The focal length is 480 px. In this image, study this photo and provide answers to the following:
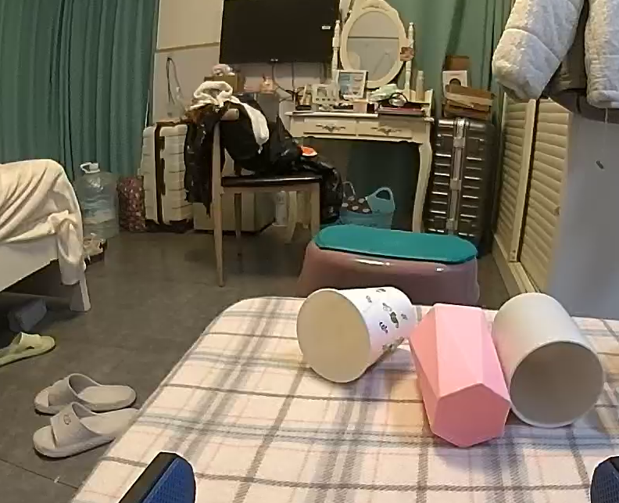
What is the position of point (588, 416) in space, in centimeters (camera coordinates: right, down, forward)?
(20.3, 11.8, 29.5)

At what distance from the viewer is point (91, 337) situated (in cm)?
152.5

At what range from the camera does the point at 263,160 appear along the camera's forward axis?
188.7cm

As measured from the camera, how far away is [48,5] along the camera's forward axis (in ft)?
9.61

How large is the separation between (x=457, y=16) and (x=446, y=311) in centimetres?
262.9

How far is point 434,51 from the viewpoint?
250.2 cm

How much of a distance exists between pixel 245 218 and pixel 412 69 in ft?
4.06

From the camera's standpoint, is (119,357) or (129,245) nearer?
(119,357)

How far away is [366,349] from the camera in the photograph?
33.5 centimetres

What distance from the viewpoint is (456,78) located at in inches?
97.39

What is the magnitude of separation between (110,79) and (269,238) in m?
1.81

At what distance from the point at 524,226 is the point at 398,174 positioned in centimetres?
78.2

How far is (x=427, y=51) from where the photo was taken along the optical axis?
251.0 centimetres

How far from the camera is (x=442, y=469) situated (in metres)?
0.26

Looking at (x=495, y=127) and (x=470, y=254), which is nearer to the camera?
(x=470, y=254)

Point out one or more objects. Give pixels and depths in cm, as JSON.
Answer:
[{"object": "pink faceted cup", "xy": [459, 385], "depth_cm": 26.6}, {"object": "white printed cup", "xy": [354, 331], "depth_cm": 34.0}, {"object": "plain white cup", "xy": [545, 361], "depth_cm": 27.8}, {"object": "green cushion", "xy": [391, 247], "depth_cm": 87.3}]

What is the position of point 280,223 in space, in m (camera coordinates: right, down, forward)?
(-0.177, -0.169, 2.890)
